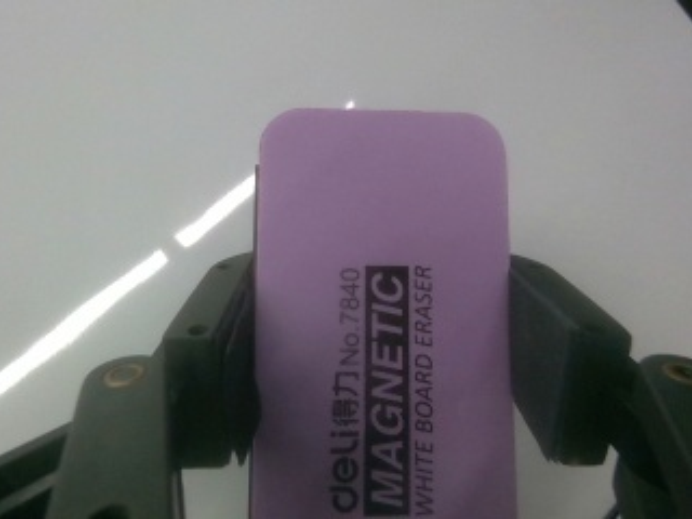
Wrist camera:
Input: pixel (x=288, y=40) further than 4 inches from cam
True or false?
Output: true
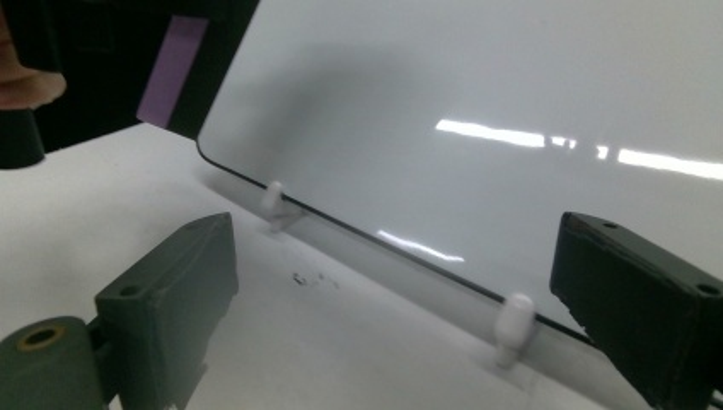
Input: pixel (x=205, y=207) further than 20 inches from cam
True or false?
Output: false
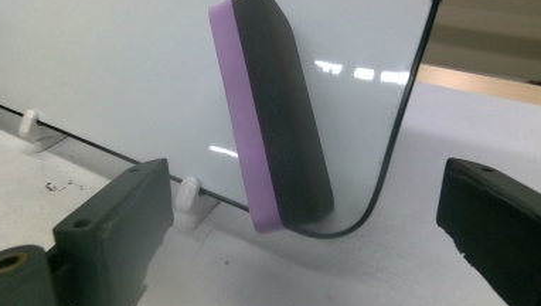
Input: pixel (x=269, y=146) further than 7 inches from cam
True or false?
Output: false
